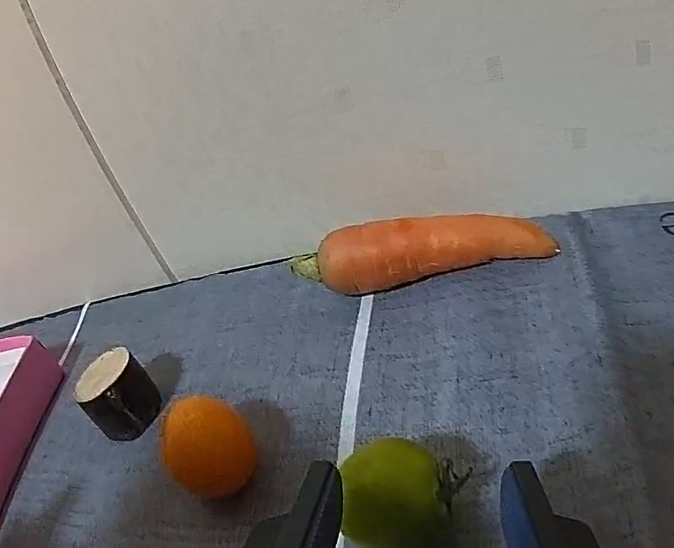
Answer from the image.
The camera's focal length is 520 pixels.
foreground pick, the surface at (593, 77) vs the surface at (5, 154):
the surface at (593, 77)
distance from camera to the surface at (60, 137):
24.4 cm
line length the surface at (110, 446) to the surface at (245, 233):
12.4 cm
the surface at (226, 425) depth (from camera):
16.2 cm
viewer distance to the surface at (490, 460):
14.4 cm
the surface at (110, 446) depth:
21.1 cm
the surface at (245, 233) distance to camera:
26.6 cm
